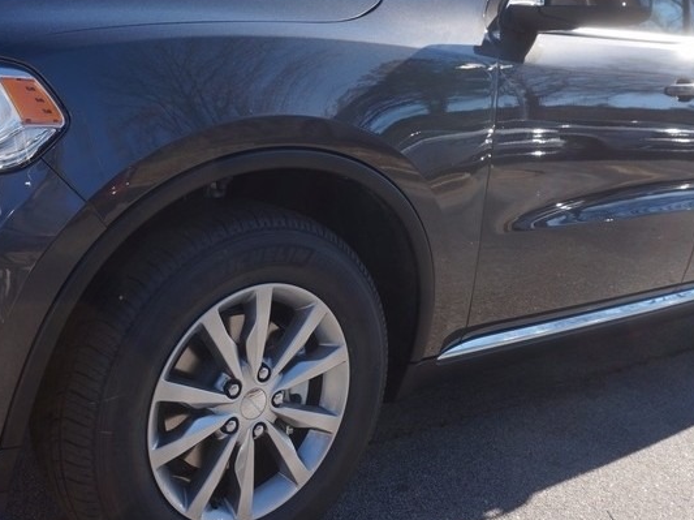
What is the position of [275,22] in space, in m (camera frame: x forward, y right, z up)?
(2.01, -0.16, 0.53)

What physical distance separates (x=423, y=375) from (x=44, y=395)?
1069mm

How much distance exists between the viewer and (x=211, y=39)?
6.20ft

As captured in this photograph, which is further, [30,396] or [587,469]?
[587,469]

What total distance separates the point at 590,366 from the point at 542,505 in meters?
1.41

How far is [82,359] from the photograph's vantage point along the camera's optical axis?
181cm

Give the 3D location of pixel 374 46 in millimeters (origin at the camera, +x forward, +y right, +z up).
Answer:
(2145, 65, 511)

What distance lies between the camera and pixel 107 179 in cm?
171

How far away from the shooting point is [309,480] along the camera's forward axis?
2255mm

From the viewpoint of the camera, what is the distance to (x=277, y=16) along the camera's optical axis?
203 centimetres

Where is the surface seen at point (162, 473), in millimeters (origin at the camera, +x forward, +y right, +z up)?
(1991, -408, -469)

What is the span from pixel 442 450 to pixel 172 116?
1.69 metres

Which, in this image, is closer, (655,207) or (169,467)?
(169,467)

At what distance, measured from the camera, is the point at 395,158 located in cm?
219

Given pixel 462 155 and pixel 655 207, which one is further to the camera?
pixel 655 207

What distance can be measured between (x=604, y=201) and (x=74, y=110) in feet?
5.69

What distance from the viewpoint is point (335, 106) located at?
2.05 m

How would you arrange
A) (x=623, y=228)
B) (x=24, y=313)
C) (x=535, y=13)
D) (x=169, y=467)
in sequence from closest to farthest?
1. (x=24, y=313)
2. (x=169, y=467)
3. (x=535, y=13)
4. (x=623, y=228)

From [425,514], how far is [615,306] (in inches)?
39.5

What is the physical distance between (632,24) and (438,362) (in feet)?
3.64

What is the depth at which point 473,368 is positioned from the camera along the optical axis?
8.78 feet

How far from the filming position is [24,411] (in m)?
1.78

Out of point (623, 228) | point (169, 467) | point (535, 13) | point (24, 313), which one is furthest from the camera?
point (623, 228)
